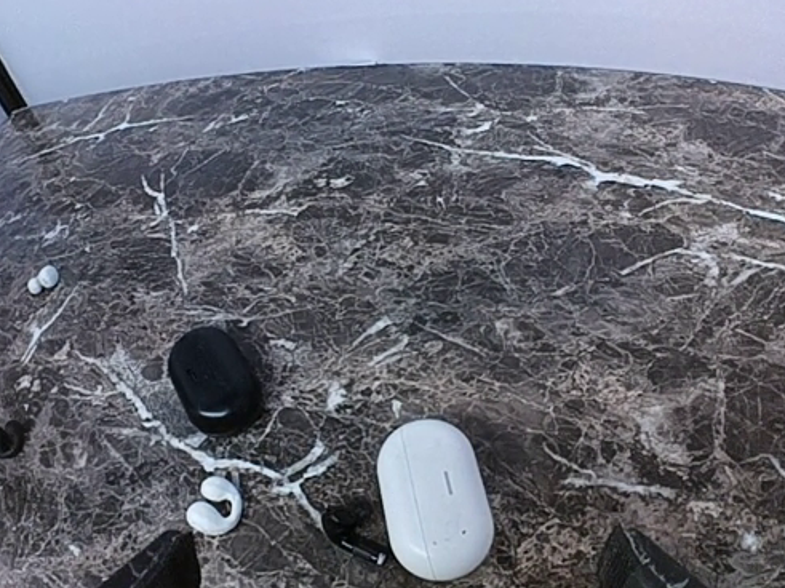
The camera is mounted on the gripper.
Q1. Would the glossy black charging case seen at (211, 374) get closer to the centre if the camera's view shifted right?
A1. no

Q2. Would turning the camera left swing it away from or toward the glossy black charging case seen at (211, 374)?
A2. toward

